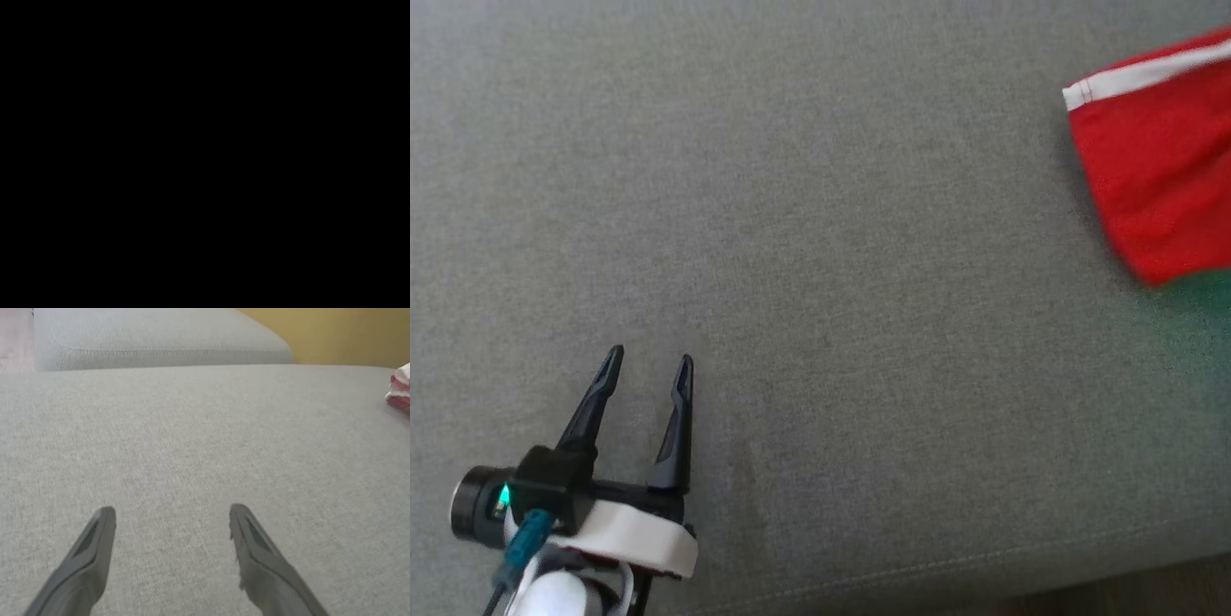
**Question:** Can you tell me which is farther away, the point at column 76, row 508 or the point at column 110, row 331? Reply in plain English.
**Answer:** That's the point at column 110, row 331.

**Question:** How much extra depth does the point at column 325, row 536 have over the point at column 52, row 599? A rough figure will do. Reply in plain English.
**Answer:** The point at column 325, row 536 is farther by 123 mm.

**Question:** The point at column 305, row 404 is how far from the camera? A rough figure will do. Reply in plain English.
**Answer:** The camera is 328 mm from the point at column 305, row 404.

**Question:** Report the depth value at the point at column 222, row 571. A rough figure will do. Reply in plain English.
**Answer:** Looks like 150 mm.

**Question:** What's the camera depth reading for the point at column 58, row 516? A rough figure will do. Reply in plain English.
**Answer:** Approximately 155 mm.

**Question:** Measure the straight-line distance from the point at column 110, row 331 to the point at column 52, row 599. A rough figure will do. Reply in plain English.
**Answer:** Approximately 587 mm.

